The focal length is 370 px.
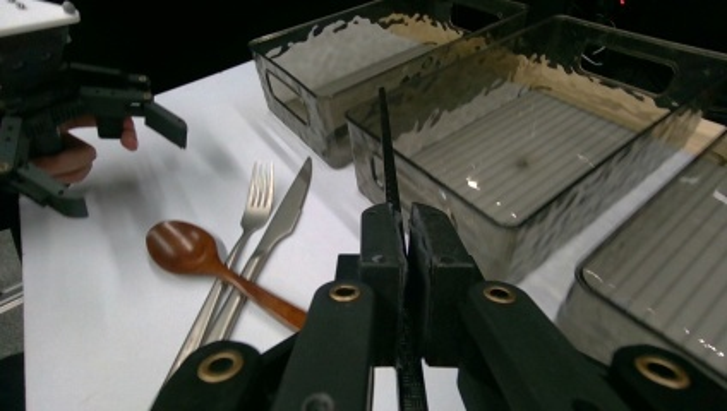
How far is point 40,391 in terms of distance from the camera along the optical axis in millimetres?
230

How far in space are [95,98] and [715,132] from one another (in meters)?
0.505

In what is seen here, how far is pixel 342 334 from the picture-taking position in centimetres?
5.6

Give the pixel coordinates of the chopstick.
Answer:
(390, 154)

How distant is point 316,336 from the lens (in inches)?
2.21

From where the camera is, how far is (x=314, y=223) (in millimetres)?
305

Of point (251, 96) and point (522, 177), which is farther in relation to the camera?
point (251, 96)

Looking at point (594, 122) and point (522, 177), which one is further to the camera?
point (594, 122)

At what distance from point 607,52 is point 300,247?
1.122 ft

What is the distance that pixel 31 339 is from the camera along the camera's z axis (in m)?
0.257

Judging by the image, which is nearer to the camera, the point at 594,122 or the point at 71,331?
the point at 71,331

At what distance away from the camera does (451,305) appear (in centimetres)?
7.2

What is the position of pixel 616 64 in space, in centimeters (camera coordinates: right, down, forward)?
(24.3, -13.6, 35.5)

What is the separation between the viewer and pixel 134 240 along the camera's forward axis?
0.313m

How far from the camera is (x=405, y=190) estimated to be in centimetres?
25.2

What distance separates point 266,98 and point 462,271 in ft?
1.276

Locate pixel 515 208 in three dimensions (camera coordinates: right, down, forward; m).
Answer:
(0.119, 0.002, 0.292)

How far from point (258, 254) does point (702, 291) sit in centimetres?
29.4
